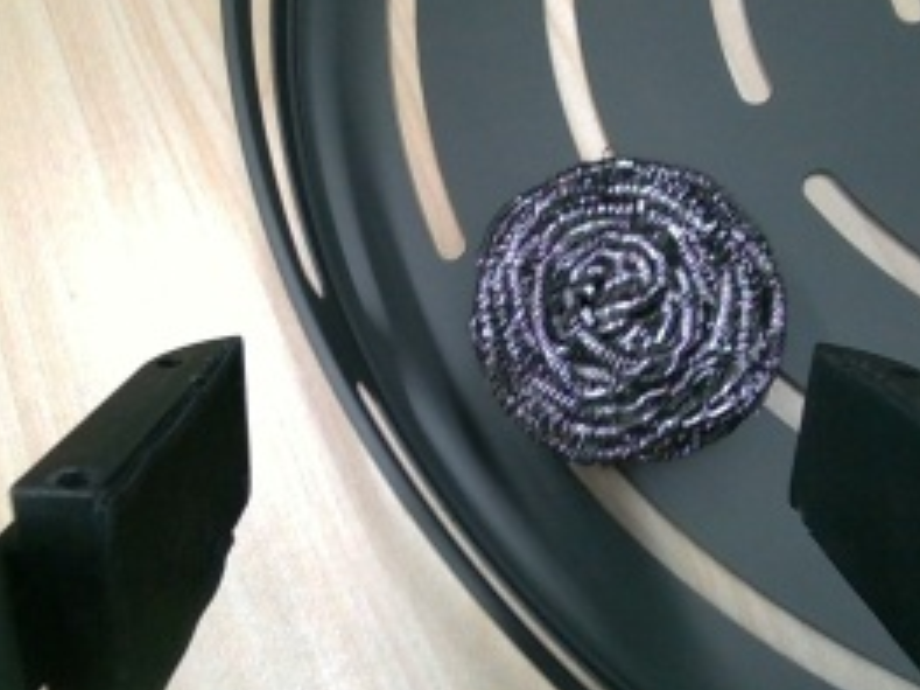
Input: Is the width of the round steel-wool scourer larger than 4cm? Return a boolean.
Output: true
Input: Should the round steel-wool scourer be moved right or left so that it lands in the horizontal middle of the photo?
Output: left
